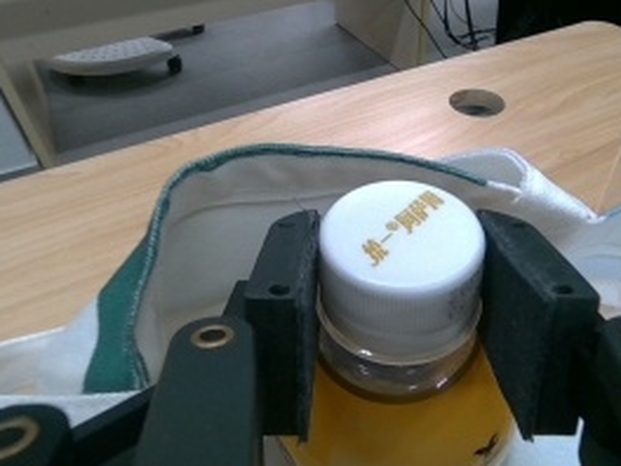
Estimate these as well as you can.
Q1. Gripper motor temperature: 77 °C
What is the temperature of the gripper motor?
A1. The gripper motor is at 77 °C.

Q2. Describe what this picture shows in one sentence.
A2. A black gripper holds a bottle with a white cap and an orange-yellow label, in front of an open white fabric item with green trim on a light wooden table.

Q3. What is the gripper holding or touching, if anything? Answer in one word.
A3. Bottle

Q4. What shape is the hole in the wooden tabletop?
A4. Round

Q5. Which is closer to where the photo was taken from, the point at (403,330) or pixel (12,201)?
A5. The point at (403,330).

